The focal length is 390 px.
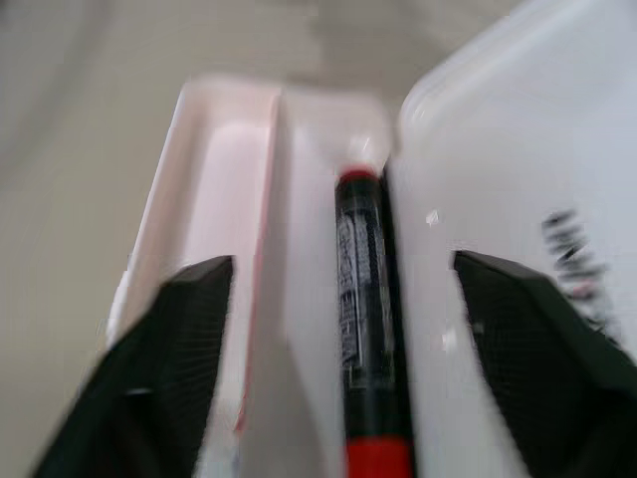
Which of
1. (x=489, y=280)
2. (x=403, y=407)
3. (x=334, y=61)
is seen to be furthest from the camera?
(x=334, y=61)

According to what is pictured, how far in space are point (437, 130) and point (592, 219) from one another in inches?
2.72

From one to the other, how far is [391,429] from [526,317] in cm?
5.8

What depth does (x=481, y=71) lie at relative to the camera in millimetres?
143

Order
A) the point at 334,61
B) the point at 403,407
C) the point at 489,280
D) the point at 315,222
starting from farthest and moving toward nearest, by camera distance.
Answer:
the point at 334,61, the point at 315,222, the point at 403,407, the point at 489,280

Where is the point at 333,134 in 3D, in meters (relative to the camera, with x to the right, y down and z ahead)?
(0.008, -0.046, 0.176)

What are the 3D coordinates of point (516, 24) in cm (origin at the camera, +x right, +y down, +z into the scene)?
(7.0, -7.5, 13.6)

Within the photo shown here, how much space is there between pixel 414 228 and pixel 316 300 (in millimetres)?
46

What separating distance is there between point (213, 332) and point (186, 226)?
67 mm

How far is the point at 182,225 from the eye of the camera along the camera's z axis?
145 millimetres

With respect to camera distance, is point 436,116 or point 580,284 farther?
point 436,116

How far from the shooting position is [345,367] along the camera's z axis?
0.394 feet

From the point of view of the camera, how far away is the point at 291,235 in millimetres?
150

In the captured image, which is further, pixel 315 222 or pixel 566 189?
pixel 315 222

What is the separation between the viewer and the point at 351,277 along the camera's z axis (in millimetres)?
132

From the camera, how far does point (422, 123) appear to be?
0.524ft

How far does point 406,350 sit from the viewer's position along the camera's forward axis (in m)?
0.13

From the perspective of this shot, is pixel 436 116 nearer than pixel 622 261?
No

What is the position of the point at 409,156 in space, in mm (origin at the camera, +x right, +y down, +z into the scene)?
(39, -33, 161)

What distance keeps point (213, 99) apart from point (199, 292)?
12.8 cm

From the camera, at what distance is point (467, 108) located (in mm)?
144

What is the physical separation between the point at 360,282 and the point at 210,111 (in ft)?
0.35

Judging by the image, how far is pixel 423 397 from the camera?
0.12 metres
